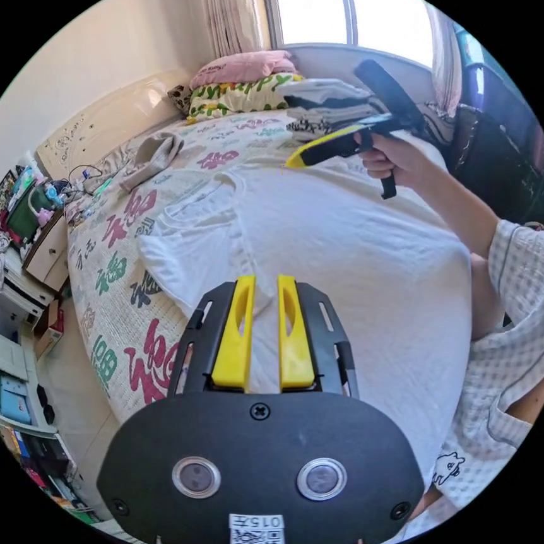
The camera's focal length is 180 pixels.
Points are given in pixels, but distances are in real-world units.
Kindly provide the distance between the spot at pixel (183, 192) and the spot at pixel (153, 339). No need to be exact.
Estimated: 334 mm.
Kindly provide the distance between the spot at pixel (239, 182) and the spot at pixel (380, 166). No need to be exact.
Estimated: 286 mm.
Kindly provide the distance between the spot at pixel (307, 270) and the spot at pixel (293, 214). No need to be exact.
Estimated: 111 mm.
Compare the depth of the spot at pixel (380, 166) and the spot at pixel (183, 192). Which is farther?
The spot at pixel (183, 192), I'd say.
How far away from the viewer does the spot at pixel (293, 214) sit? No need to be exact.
I'd estimate 292 mm.
